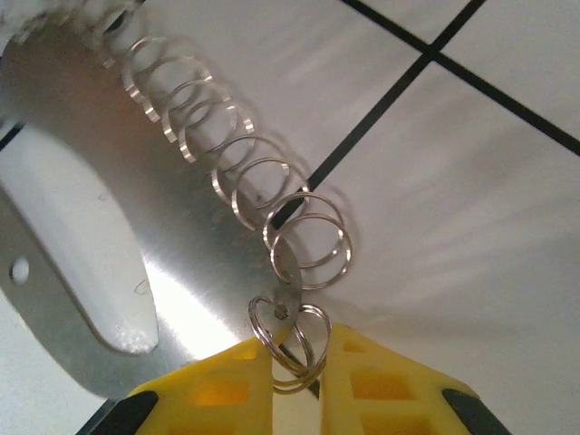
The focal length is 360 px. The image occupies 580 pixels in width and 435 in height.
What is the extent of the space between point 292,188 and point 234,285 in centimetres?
3.4

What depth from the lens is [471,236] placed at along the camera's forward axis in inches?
3.97

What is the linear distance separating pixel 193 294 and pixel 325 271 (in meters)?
0.041

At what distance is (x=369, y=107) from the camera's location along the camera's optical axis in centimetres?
11.3

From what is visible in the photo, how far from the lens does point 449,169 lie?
0.106m

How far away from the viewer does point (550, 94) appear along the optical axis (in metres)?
0.105

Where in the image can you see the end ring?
[288, 337]

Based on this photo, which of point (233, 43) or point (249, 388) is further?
point (233, 43)

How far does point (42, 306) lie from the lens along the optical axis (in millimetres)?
117

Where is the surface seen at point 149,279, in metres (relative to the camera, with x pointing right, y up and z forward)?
(-0.044, -0.018, 0.113)

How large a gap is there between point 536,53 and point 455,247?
0.215ft

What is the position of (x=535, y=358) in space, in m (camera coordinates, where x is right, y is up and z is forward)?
(0.064, -0.036, 0.093)

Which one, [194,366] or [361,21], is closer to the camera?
[194,366]

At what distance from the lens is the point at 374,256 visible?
0.104m

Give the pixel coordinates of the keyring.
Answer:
(262,331)

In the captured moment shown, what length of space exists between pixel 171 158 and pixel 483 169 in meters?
0.098

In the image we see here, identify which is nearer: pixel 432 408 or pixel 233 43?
pixel 432 408

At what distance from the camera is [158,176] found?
11.9 cm

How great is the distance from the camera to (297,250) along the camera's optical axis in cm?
10.8
